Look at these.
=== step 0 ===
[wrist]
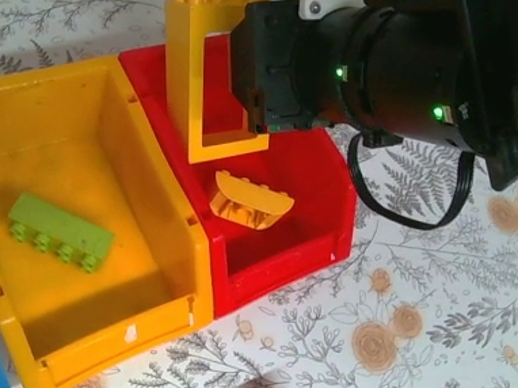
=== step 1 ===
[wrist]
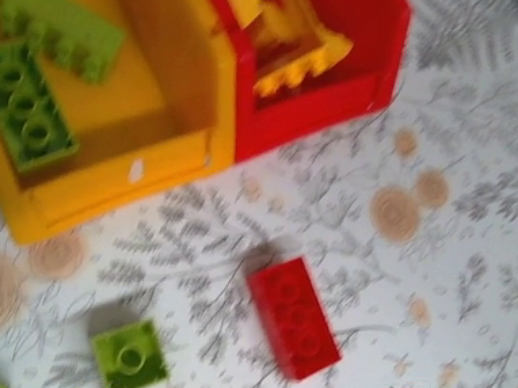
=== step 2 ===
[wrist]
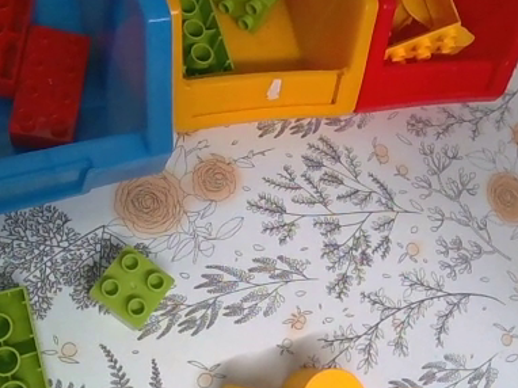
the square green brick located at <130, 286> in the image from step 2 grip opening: 1.3 inches
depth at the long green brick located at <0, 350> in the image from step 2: 9.5 inches
